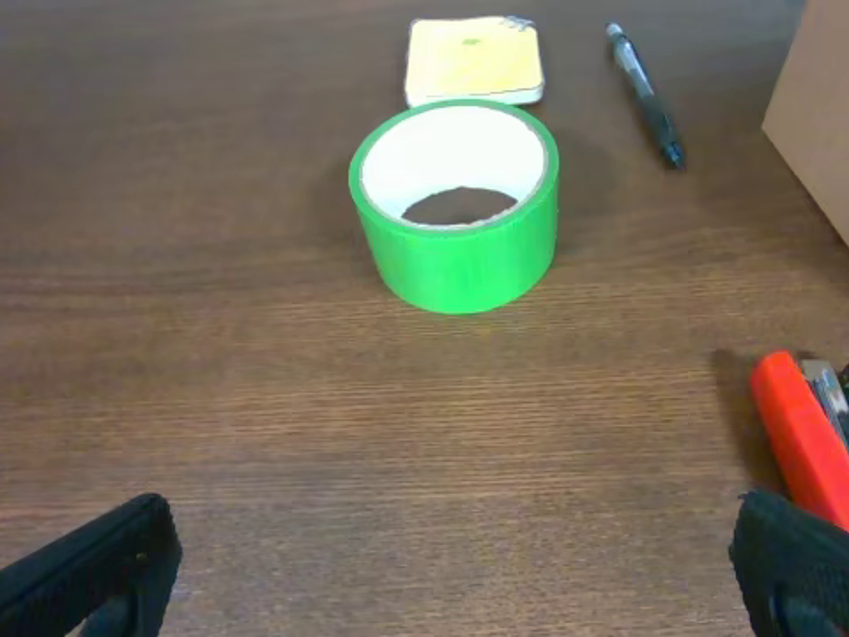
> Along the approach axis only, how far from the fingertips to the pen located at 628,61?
30.6cm
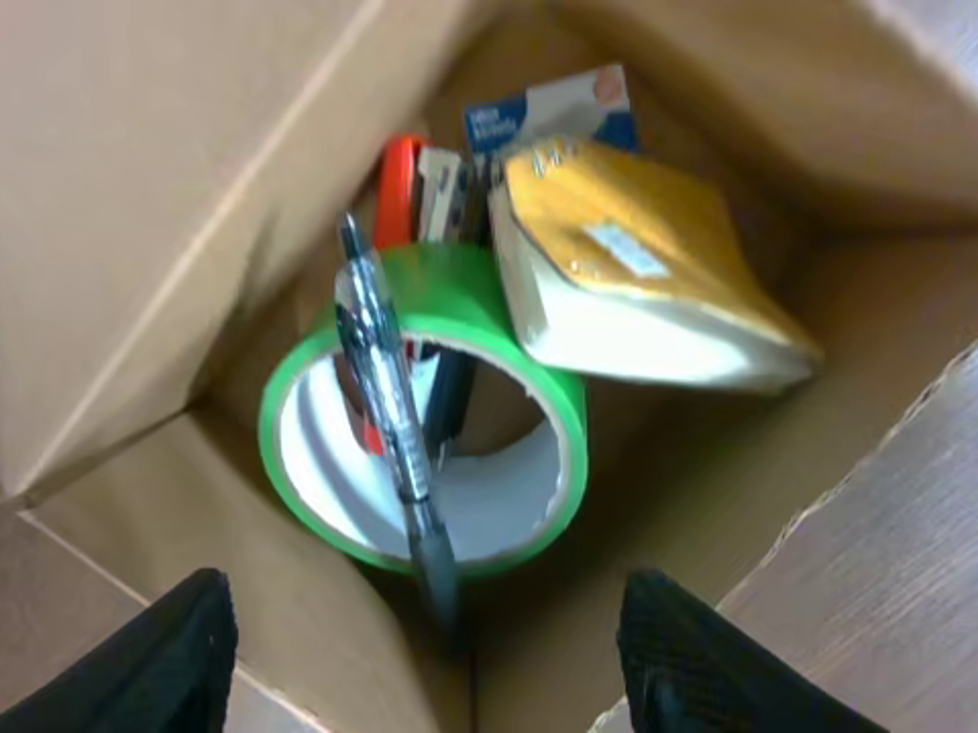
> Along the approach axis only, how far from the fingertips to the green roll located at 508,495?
9.4cm
